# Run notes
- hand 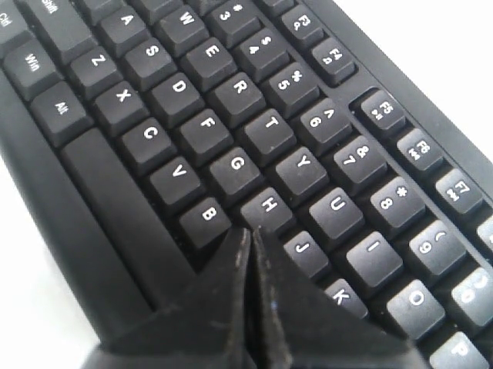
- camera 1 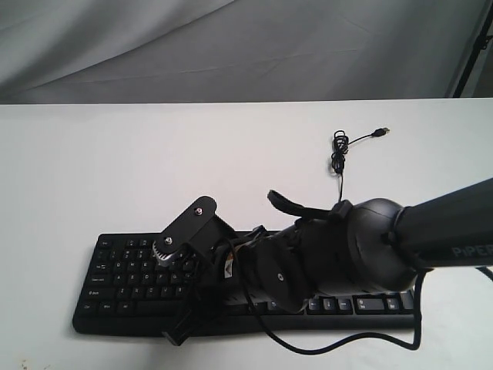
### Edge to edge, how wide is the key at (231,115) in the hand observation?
Something like 1.8 centimetres.

